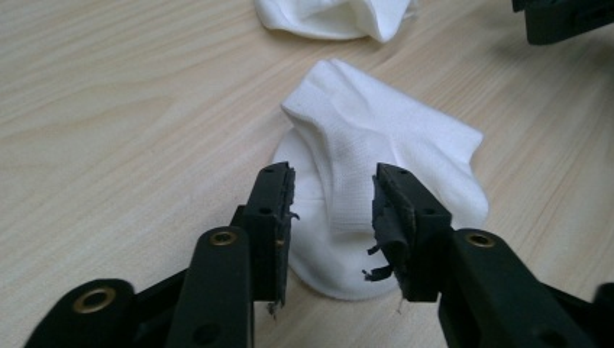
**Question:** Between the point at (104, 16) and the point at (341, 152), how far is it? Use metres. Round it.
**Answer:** Estimated: 0.16m.

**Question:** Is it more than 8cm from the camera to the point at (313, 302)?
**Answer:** Yep.

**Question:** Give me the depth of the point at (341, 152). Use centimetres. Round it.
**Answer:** Close to 12cm.

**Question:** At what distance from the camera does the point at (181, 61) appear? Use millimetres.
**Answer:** Roughly 165mm.

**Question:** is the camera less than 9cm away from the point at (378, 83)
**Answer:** Nope.

